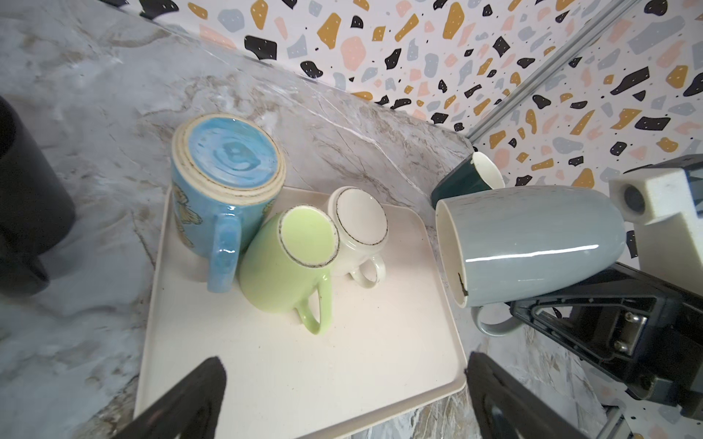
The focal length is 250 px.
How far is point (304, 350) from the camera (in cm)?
26.5
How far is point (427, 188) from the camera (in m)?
0.53
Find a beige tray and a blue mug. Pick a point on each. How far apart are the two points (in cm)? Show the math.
Beige tray: pixel (311, 386), depth ≈ 25.4 cm
Blue mug: pixel (228, 168), depth ≈ 18.2 cm
Offset in the image plane ≈ 20.0 cm
Depth offset = 25.4 − 18.2 = 7.2 cm
Distance = √(offset in the image plane² + depth offset²) = √(20.0² + 7.2²) = 21.3 cm
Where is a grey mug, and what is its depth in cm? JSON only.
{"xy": [525, 240], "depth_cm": 15.4}
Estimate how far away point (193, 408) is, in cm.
7.5
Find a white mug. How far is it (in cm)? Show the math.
Pixel: (355, 211)
Edge pixels: (354, 187), (362, 286)
Size in pixels = √((362 − 354)² + (286 − 187)²) = 99 px
Real size ≈ 11.6 cm
Distance from the camera = focal length × real size / size in pixels = 250 × 11.6 / 99 = 29.3 cm
